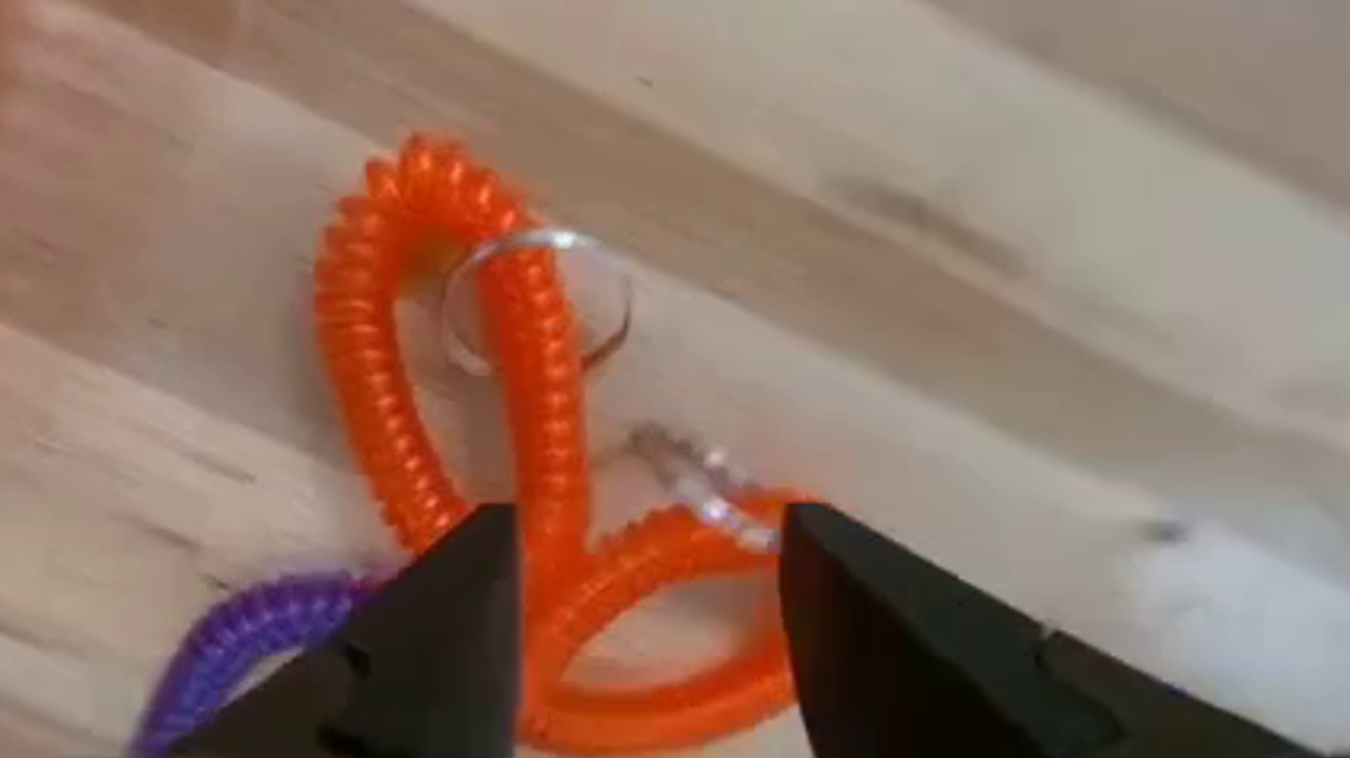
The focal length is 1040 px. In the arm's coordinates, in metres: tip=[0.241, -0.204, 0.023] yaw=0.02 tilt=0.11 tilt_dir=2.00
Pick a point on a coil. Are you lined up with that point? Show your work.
Coil: pixel (561, 539)
Spot straight below the gripper: (657, 436)
Error right in the image ≈ -0.013 m
Error up in the image ≈ -0.012 m
Image right, in the arm's axes = (cos(yaw), sin(yaw)) = (cos(0.02), sin(0.02)) = (1.000, 0.020)
Image up, in the arm's axes = (-sin(yaw), cos(yaw)) = (-0.020, 1.000)
Move = error right * image right + error up * image up = -0.013 * (1.000, 0.020) + (-0.012) * (-0.020, 1.000) = (-0.013, -0.012) m
Goal = tip + move = (0.241, -0.204) + (-0.013, -0.012) = (0.228, -0.216) m
Length of the move = sqrt((-0.013)^2 + (-0.012)^2) = 0.018 m
Lined up (within 0.02 m)? 0.018 < 0.02, so yes
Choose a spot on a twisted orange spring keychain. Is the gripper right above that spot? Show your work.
Twisted orange spring keychain: pixel (546, 479)
Spot straight below the gripper: (657, 436)
Error right in the image ≈ -0.015 m
Error up in the image ≈ -0.003 m
Image right, in the arm's axes = (cos(yaw), sin(yaw)) = (cos(0.02), sin(0.02)) = (1.000, 0.020)
Image up, in the arm's axes = (-sin(yaw), cos(yaw)) = (-0.020, 1.000)
Move = error right * image right + error up * image up = -0.015 * (1.000, 0.020) + (-0.003) * (-0.020, 1.000) = (-0.015, -0.003) m
Goal = tip + move = (0.241, -0.204) + (-0.015, -0.003) = (0.226, -0.207) m
Length of the move = sqrt((-0.015)^2 + (-0.003)^2) = 0.015 m
Lined up (within 0.02 m)? 0.015 < 0.02, so yes
